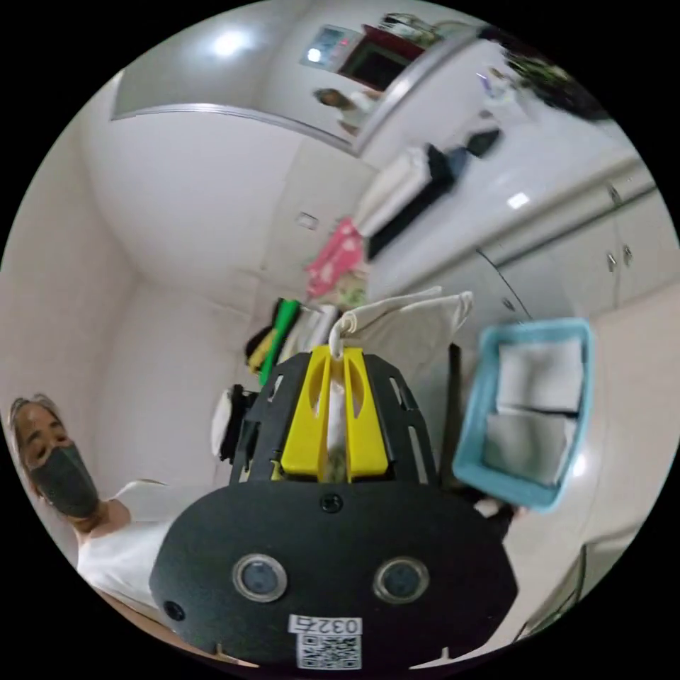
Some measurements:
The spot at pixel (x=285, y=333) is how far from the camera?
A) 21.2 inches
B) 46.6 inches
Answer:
A
